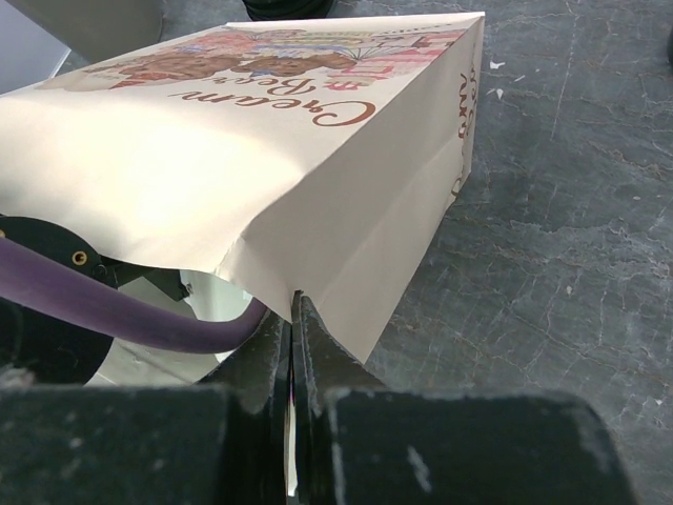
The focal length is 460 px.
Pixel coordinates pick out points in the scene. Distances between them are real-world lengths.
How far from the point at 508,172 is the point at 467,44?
12.7 centimetres

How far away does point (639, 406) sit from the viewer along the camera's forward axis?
0.952 feet

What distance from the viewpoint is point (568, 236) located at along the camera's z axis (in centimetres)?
32.5

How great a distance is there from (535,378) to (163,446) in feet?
1.058

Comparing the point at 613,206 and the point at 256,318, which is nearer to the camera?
the point at 256,318

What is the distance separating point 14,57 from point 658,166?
29.30 inches

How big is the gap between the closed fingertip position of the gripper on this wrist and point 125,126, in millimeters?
92

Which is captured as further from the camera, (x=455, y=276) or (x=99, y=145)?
(x=455, y=276)

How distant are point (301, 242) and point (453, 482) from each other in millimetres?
109

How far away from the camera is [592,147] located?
33.3 centimetres

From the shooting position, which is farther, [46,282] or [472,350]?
[472,350]

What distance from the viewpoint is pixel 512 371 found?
316 mm

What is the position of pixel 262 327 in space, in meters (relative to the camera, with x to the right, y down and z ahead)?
(-0.018, 0.018, 0.110)

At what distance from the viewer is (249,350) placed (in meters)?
0.094

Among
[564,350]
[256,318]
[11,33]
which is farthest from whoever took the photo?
[11,33]

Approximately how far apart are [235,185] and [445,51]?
5.55 inches

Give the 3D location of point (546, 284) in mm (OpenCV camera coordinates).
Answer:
(142, 22, 322)

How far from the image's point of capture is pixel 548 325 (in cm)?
31.6

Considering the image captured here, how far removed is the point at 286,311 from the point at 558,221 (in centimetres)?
26.4

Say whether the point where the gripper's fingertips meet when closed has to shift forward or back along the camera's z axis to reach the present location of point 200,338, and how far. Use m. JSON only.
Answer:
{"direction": "back", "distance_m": 0.046}

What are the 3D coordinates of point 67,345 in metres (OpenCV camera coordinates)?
(-0.077, 0.027, 0.124)

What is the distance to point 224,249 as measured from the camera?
114 millimetres

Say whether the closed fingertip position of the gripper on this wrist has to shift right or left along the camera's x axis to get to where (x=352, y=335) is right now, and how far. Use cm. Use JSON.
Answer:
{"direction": "right", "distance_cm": 2.1}

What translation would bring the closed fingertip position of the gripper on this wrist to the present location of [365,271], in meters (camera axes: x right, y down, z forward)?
(0.025, -0.010, 0.030)

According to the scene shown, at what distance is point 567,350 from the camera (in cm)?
30.9

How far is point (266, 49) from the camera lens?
0.849 feet

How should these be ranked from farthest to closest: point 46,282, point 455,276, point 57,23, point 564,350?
point 57,23 > point 455,276 > point 564,350 > point 46,282
